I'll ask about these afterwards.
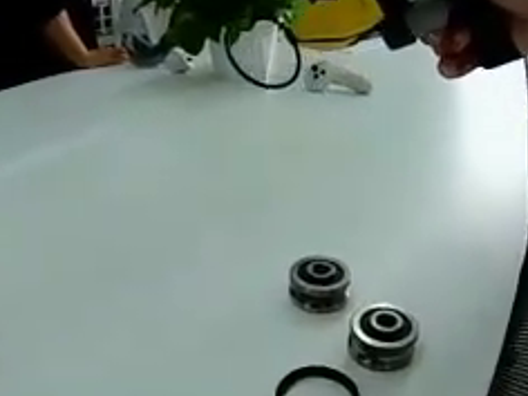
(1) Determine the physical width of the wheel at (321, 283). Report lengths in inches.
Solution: 1.6 inches
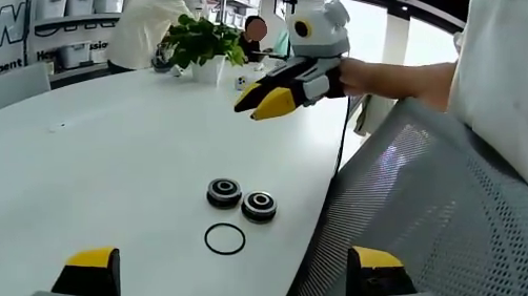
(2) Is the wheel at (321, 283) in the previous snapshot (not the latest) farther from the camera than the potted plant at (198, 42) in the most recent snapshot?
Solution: no
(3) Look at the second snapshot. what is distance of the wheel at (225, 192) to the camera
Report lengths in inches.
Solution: 10.6 inches
